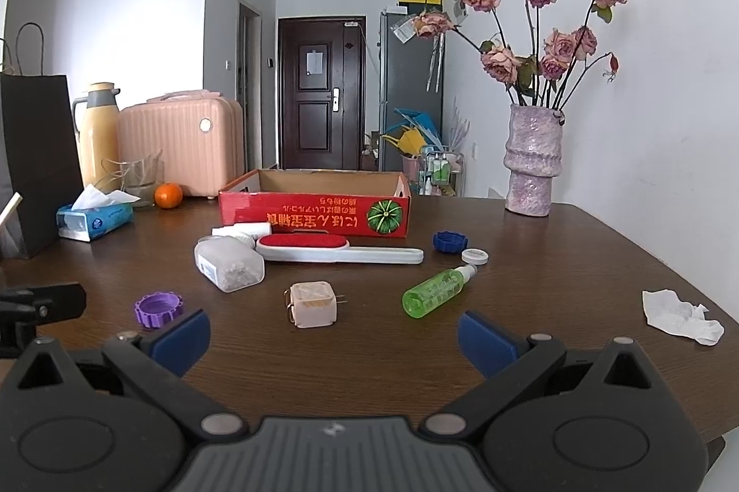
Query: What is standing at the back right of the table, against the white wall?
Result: It is a textured pinkish vase holding pink flowers.
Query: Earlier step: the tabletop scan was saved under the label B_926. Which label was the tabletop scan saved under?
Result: B_926
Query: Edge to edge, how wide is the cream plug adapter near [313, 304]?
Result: 4.8 centimeters
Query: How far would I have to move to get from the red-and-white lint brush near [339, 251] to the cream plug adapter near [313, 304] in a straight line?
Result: 15.1 centimeters
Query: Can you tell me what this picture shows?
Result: A black gripper faces a dark wooden table scattered with small household items, with a suitcase, a vase of flowers and a door further back.
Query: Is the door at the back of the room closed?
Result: Yes, the dark door is closed.
